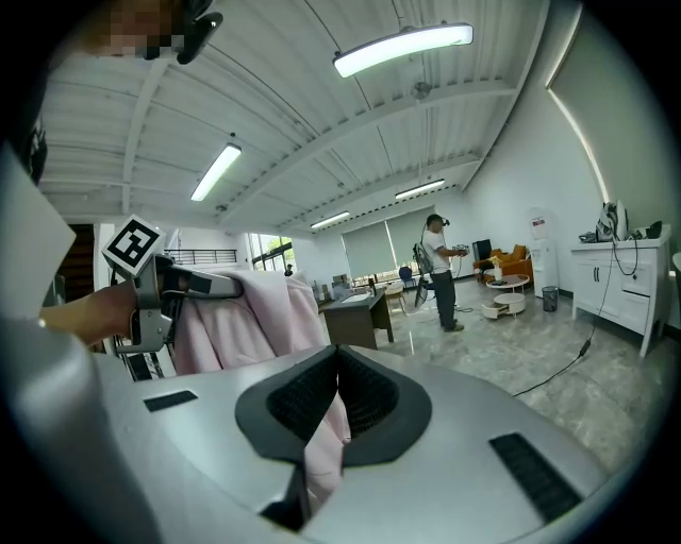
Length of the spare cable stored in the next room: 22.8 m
What distance is the cloth at column 241, row 320 from the camera at, in cm? Roughly is fine. Answer: 20 centimetres
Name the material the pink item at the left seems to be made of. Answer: Soft woven fabric
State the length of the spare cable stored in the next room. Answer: The spare cable is 22.8 m long.
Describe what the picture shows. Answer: A fisheye view from a gripper shows its jaws holding pink cloth in a bright white room, with a person standing among furniture in the background.
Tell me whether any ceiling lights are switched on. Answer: Yes, they are on.
